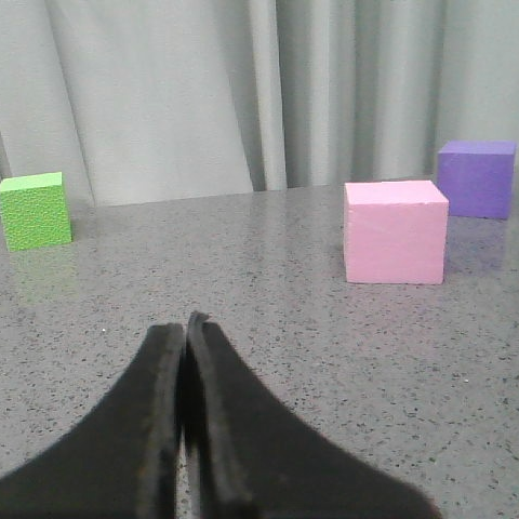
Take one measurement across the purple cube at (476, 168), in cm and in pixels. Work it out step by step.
Real size ~ 7.0 cm
Opposite edges: (476, 142), (476, 216)
Apparent size = 216 - 142 = 74 px
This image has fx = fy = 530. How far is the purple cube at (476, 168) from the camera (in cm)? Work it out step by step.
Distance from the camera = focal length * real size / apparent size = 530 * 7.0 / 74 = 50.1 cm
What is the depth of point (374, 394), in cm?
26.3
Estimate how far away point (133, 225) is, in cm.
56.6
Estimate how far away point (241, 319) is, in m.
0.346
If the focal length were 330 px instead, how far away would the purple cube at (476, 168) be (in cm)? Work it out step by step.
Distance from the camera = focal length * real size / apparent size = 330 * 7.0 / 74 = 31.2 cm
